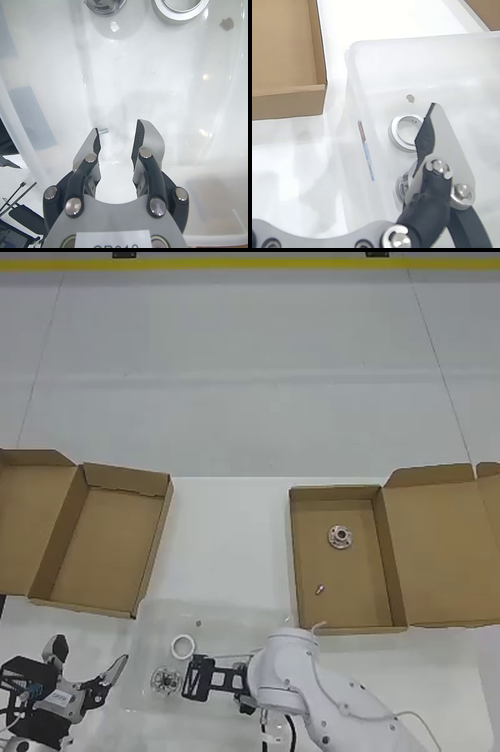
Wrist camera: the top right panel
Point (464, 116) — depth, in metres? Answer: In camera coordinates, point (464, 116) has a depth of 0.343 m.
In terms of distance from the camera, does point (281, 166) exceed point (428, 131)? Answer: yes
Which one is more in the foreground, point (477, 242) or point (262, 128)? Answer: Depth-wise, of point (477, 242) and point (262, 128), the nearer is point (477, 242).
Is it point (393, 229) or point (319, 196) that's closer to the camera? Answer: Out of point (393, 229) and point (319, 196), closest to the camera is point (393, 229).
